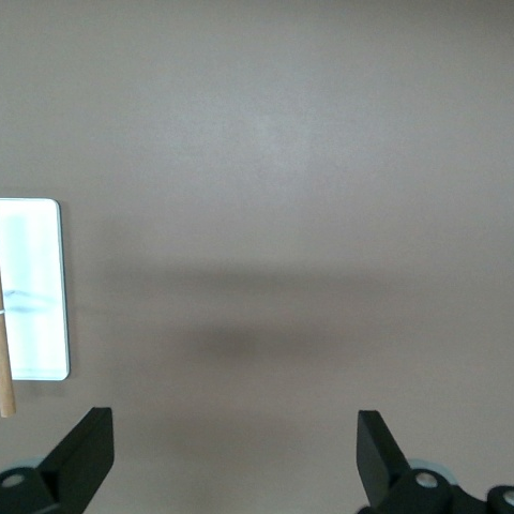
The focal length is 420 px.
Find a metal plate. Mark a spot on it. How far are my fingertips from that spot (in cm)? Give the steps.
Where the fingertips would meet: pixel (237, 418), depth: about 16.4 cm
Metal plate: pixel (28, 222), depth: about 51.3 cm
Forward = object depth - fingertip depth = 51.3 - 16.4 = 34.9 cm
Right of the fingertips: about -28.2 cm
Down from the fingertips: about -11.1 cm
Straight-line distance = sqrt(forward^2 + right^2 + down^2) = sqrt(34.9^2 + (-28.2)^2 + (-11.1)^2) = 46.2 cm
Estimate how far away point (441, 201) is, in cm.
51.4
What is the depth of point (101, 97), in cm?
49.7
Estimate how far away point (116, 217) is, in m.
0.520
